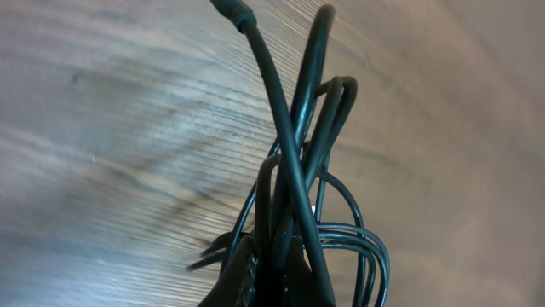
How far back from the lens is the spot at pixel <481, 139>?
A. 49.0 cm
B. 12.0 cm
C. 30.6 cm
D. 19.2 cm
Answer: A. 49.0 cm
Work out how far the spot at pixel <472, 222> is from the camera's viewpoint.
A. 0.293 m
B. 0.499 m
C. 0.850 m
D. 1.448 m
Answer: B. 0.499 m
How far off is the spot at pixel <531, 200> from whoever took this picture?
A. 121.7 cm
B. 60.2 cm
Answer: B. 60.2 cm
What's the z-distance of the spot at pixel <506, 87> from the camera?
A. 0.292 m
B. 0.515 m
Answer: B. 0.515 m
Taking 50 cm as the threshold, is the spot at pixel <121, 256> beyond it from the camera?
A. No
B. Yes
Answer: A. No
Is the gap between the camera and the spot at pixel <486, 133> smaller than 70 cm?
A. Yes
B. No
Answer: A. Yes
